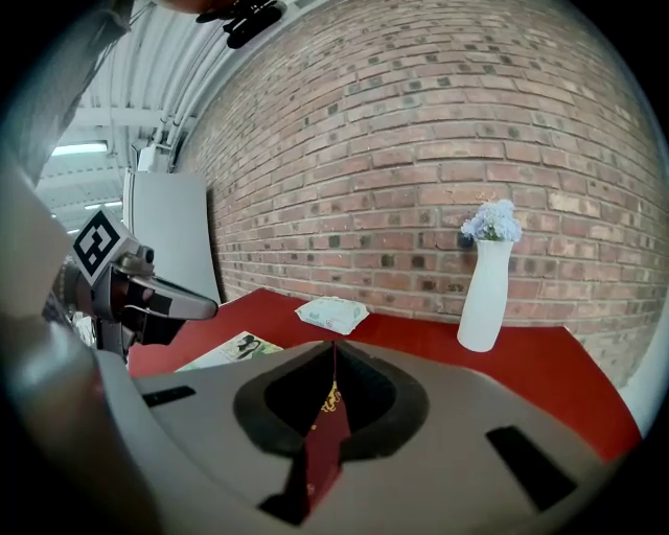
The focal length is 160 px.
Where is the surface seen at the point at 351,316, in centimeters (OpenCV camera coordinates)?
(4.7, 12.9, 39.0)

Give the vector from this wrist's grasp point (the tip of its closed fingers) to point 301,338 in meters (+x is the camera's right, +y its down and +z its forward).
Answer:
(-0.074, 0.133, 0.272)

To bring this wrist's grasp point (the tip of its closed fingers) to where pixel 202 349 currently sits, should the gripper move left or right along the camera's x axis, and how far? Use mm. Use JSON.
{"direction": "left", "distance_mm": 330}

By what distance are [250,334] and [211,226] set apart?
43.10 inches

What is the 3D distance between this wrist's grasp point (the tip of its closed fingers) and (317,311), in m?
0.328

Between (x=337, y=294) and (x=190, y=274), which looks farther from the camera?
(x=190, y=274)

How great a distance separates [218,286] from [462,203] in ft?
5.131

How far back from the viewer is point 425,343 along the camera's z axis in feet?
1.038

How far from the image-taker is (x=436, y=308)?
1.283 feet

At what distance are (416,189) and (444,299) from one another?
0.997ft

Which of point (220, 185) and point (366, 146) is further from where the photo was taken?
point (220, 185)

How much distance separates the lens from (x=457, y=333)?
31.7 cm

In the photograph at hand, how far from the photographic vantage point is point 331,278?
0.551m

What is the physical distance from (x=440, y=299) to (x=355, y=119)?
0.592 meters

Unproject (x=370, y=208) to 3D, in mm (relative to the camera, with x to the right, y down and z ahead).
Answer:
(107, -164, 433)

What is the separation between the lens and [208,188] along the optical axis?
98.3cm

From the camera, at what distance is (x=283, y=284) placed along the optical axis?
69.1cm

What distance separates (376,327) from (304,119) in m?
0.764

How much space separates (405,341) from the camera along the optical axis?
0.337 m

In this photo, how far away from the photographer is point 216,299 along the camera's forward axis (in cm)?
99.7

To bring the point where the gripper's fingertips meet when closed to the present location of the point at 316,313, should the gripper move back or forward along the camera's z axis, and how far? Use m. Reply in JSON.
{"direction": "forward", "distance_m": 0.314}

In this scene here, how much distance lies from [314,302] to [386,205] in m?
0.354

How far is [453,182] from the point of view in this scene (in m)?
0.310

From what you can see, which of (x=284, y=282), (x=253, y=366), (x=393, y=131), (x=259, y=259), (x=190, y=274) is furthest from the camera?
(x=190, y=274)

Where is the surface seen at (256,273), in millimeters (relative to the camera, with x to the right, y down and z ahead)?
(-407, 41, 791)

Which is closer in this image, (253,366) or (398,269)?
(253,366)

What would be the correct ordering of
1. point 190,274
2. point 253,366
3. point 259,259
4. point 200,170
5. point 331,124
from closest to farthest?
point 253,366
point 331,124
point 259,259
point 190,274
point 200,170
